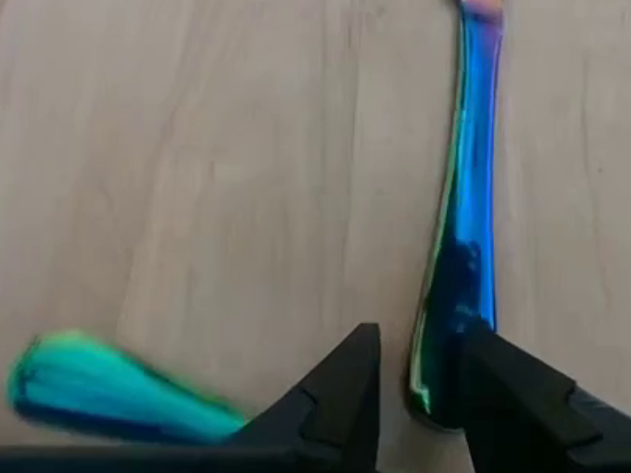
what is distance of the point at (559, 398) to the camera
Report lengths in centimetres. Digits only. 6.7
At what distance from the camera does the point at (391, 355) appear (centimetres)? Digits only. 10.1
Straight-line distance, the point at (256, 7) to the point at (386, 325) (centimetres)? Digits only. 9.2
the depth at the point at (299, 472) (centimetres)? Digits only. 3.6
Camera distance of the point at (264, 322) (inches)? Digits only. 4.0
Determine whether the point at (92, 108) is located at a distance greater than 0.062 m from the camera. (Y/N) Y
